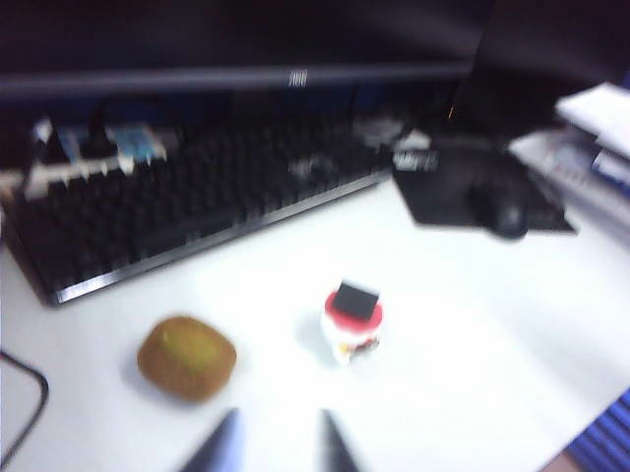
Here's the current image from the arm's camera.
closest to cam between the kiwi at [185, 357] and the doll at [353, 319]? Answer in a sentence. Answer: Of the kiwi at [185, 357] and the doll at [353, 319], the camera is closer to the kiwi.
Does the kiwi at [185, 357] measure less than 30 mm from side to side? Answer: no
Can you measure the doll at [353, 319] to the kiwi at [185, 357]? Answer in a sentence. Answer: The straight-line distance between the doll at [353, 319] and the kiwi at [185, 357] is 13.4 cm.
